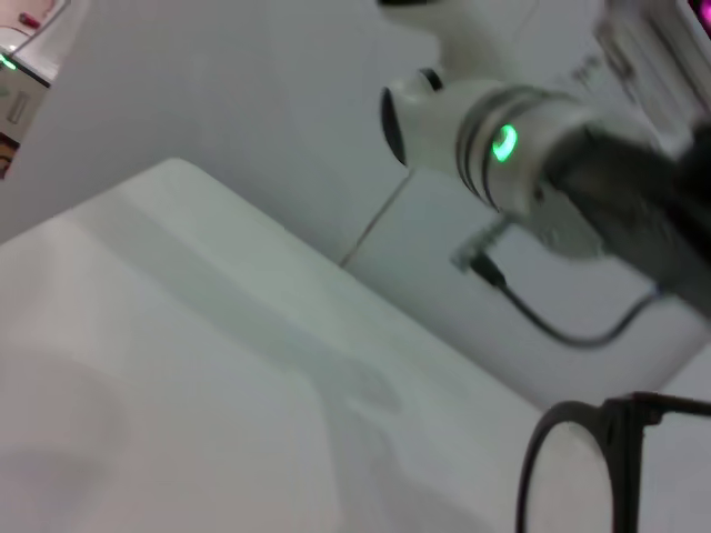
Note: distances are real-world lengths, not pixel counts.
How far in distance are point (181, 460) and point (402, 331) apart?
354 millimetres

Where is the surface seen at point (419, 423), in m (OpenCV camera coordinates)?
(0.047, 0.131, 0.572)

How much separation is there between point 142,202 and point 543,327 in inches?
17.61

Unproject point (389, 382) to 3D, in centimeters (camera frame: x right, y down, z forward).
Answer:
(2.3, 10.1, 59.6)

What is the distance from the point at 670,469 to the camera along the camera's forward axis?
674 millimetres

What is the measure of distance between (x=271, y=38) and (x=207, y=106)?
103 mm

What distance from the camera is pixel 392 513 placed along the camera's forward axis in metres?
0.460

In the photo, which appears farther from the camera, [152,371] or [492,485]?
[492,485]

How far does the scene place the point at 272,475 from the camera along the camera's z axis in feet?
1.358

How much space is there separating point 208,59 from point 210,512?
507mm

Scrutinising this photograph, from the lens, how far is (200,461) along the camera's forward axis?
385 mm

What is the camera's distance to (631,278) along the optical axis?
0.725m

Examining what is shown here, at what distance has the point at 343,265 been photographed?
767 mm

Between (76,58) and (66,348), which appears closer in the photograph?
(66,348)

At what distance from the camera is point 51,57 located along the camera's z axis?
229.4 centimetres

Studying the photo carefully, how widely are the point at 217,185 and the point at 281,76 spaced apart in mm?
134

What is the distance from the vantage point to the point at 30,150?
0.799 meters

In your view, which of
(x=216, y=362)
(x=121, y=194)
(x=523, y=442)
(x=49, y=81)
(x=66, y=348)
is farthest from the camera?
(x=49, y=81)

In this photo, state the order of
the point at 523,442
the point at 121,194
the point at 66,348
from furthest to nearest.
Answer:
the point at 523,442
the point at 121,194
the point at 66,348

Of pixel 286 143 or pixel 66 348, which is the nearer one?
pixel 66 348

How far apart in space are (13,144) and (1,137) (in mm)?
46

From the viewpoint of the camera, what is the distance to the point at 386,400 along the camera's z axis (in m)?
0.567

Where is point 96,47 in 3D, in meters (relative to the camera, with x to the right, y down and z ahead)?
(-0.289, -0.240, 0.735)
